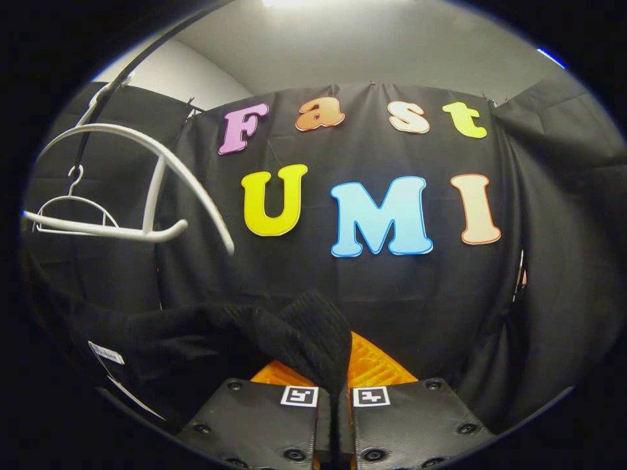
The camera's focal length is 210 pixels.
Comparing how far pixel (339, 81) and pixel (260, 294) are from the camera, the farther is pixel (339, 81).
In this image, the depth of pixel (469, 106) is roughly 614 millimetres.
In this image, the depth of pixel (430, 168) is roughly 643 millimetres.
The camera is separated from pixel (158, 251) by 900 millimetres.
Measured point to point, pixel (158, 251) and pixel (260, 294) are 670 millimetres apart.
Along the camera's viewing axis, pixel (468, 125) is 610 millimetres out.
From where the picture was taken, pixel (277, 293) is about 755 millimetres away.
